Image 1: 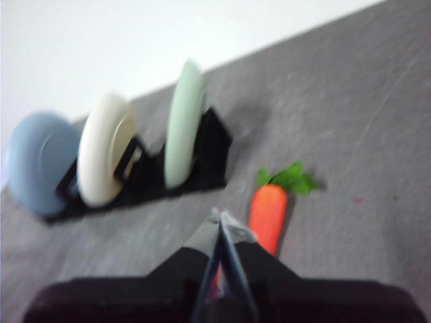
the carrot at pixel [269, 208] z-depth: 35.4 cm
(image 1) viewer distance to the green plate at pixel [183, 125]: 37.4 cm
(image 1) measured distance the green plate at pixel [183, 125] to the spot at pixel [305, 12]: 49.2 cm
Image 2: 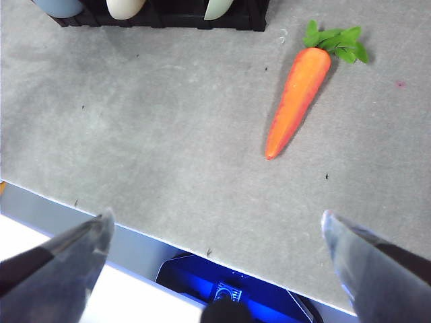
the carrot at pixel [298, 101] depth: 35.0 cm
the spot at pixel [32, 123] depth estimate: 52.5 cm
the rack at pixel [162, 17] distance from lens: 46.7 cm
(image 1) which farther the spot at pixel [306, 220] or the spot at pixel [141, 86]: the spot at pixel [141, 86]
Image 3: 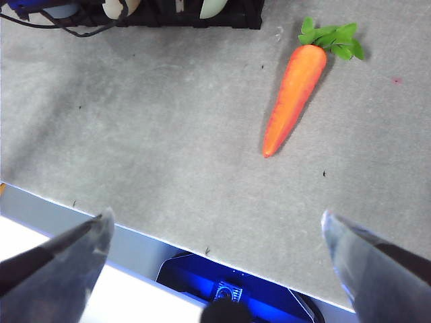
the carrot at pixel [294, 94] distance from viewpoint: 35.0 cm
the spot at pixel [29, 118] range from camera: 52.7 cm
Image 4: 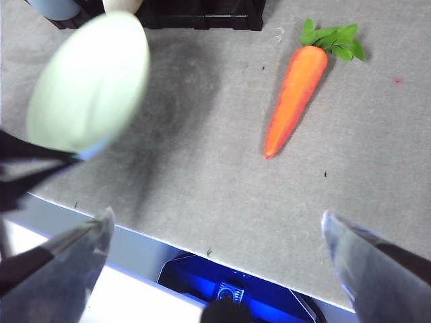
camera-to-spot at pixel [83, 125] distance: 38.4 cm
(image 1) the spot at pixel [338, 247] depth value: 32.0 cm
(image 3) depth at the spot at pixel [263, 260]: 34.1 cm
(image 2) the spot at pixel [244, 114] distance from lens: 40.0 cm
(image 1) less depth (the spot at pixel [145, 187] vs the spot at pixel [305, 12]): the spot at pixel [145, 187]
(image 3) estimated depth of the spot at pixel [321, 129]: 35.9 cm
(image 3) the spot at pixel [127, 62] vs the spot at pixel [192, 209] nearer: the spot at pixel [192, 209]
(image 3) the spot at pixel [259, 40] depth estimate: 42.1 cm
